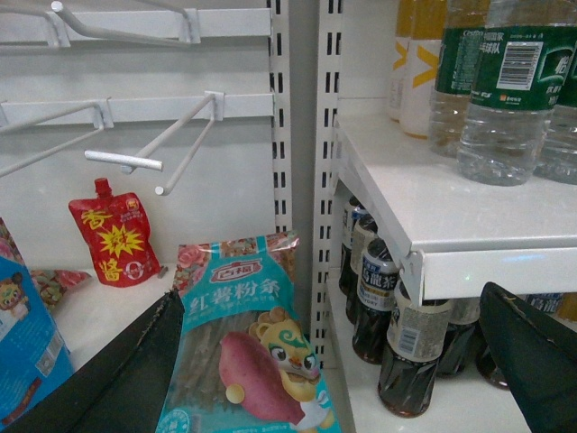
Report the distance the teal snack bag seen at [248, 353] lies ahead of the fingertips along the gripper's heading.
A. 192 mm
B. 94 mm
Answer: A
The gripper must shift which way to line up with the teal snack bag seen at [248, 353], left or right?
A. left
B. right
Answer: A
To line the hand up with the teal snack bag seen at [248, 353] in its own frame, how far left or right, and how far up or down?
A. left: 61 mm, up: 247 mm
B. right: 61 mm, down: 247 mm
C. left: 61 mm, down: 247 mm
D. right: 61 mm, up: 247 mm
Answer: C
